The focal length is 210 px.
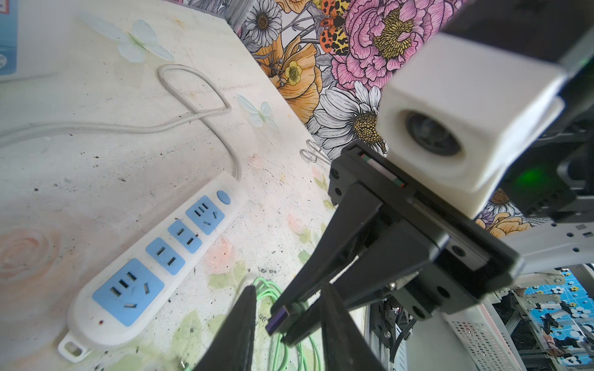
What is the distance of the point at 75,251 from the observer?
0.17 meters

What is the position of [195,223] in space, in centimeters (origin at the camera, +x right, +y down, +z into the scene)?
(-10.1, 4.4, 22.2)

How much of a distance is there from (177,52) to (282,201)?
326 millimetres

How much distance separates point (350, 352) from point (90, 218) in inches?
9.20

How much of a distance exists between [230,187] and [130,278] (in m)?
0.14

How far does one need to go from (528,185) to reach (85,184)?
0.38 meters

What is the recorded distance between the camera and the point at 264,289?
0.27m

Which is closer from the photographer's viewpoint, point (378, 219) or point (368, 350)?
point (368, 350)

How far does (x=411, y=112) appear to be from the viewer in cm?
6.5

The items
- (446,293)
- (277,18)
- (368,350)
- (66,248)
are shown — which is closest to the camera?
(368,350)

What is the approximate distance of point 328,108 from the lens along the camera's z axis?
0.66 meters

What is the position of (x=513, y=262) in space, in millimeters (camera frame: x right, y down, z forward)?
(101, 35, 95)

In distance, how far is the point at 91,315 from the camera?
14.7 cm

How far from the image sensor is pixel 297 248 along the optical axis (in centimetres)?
35.4

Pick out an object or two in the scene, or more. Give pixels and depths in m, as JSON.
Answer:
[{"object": "power strip", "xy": [155, 260], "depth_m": 0.183}]

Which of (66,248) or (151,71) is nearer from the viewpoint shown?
(66,248)

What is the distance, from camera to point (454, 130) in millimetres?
54

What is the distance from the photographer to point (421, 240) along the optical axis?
10.3 centimetres
